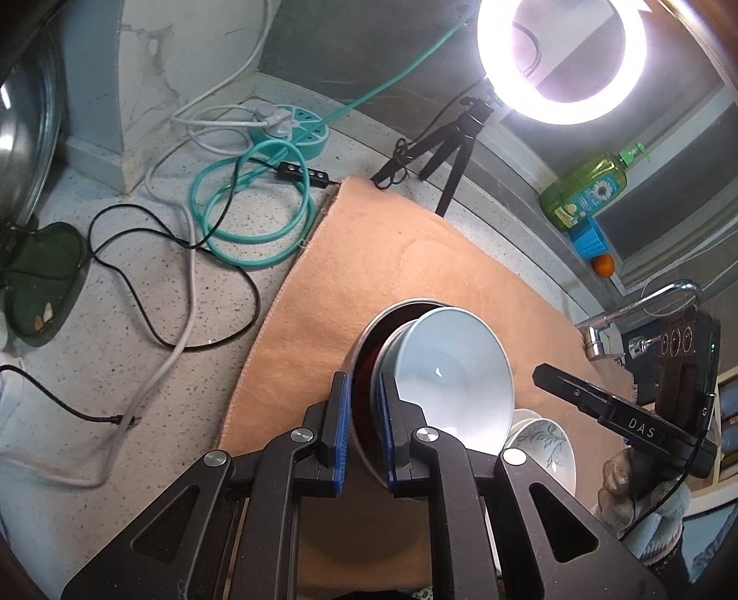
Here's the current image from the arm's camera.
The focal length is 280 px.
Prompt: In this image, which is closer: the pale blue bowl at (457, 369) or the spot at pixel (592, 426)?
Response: The pale blue bowl at (457, 369).

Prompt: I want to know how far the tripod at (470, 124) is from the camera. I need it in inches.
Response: 10.7 in.

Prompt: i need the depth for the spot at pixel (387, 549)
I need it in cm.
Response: 17.9 cm.

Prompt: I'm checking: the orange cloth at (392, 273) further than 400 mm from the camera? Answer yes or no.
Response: No.

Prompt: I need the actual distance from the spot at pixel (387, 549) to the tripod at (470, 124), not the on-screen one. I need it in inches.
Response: 17.7 in.

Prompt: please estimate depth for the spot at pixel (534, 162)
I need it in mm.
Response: 470 mm.

